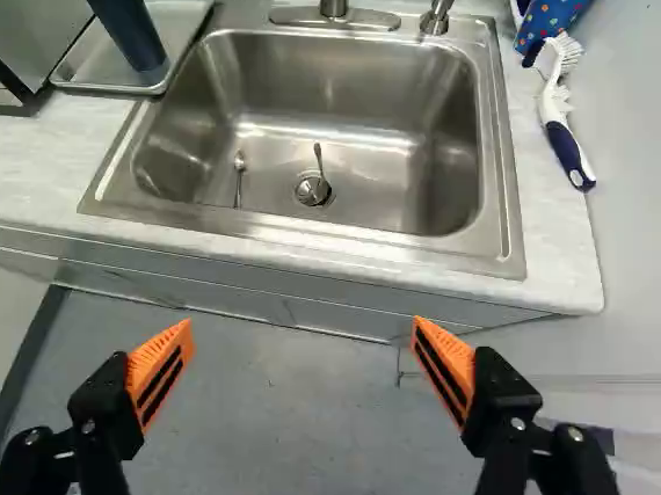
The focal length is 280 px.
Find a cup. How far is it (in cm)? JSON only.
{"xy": [125, 24], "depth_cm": 45.5}
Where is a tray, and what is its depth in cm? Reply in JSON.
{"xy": [179, 21], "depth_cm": 58.1}
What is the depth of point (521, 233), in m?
0.38
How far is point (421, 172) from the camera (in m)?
0.65
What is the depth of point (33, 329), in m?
1.20
